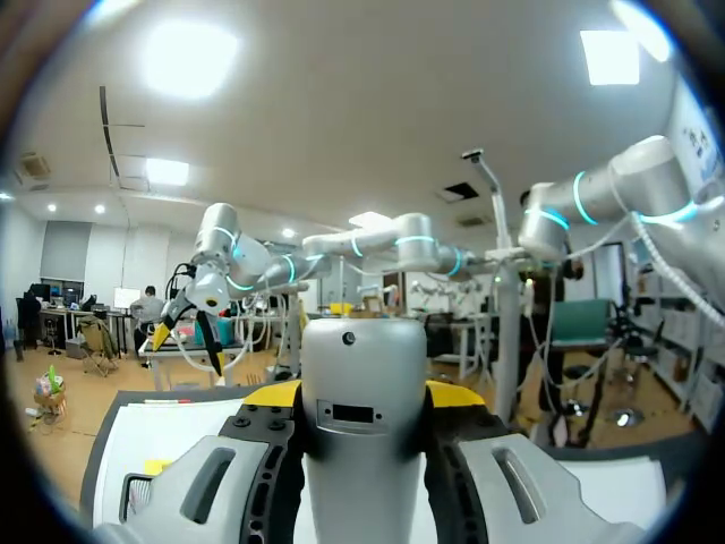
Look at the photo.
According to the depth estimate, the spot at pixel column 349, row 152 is 2.33 m from the camera.
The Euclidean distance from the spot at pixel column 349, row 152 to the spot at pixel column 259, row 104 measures 1.12 m.
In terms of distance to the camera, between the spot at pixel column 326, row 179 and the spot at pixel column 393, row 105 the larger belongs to the spot at pixel column 326, row 179.
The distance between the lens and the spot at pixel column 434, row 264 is 0.75 m.
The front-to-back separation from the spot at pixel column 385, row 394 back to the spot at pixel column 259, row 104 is 1.40 m.
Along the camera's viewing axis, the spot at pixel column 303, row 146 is 2.18 m out.
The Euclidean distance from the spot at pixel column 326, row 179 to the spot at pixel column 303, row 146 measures 0.75 m.
